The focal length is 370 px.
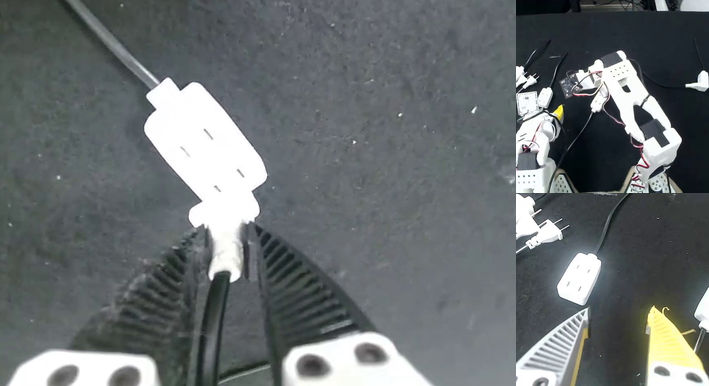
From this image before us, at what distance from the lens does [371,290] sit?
24.1 centimetres

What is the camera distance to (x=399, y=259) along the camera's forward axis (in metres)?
0.232

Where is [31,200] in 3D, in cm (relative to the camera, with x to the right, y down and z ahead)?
(-10.0, 0.3, 16.5)

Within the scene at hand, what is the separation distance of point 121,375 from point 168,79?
114mm

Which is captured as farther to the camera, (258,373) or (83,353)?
(258,373)

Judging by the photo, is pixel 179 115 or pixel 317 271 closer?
pixel 317 271

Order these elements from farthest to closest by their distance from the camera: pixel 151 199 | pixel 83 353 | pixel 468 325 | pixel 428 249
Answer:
pixel 468 325
pixel 428 249
pixel 151 199
pixel 83 353

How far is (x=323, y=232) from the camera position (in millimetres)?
209

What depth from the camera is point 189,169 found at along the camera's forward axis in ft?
0.504

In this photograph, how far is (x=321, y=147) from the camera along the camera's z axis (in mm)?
182

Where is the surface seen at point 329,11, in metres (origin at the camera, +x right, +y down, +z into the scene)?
(0.029, -0.074, 0.152)

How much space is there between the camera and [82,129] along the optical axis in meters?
0.155

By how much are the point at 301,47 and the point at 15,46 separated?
110mm

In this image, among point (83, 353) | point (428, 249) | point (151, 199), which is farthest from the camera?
point (428, 249)

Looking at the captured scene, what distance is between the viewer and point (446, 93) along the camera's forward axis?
0.182m

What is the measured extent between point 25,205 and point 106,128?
0.052m

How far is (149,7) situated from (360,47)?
0.288ft

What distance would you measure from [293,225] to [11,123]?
137 millimetres

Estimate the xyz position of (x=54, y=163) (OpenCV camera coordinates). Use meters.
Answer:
(-0.087, -0.012, 0.160)

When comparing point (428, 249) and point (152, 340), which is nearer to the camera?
point (152, 340)

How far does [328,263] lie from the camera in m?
0.222

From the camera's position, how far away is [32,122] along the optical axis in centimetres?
15.0

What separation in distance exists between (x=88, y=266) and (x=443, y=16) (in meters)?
0.202
